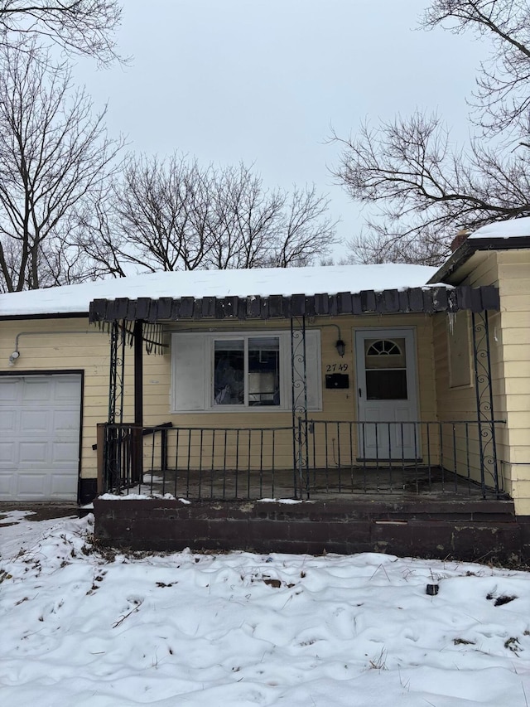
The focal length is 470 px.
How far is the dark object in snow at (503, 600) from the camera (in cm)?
358.4
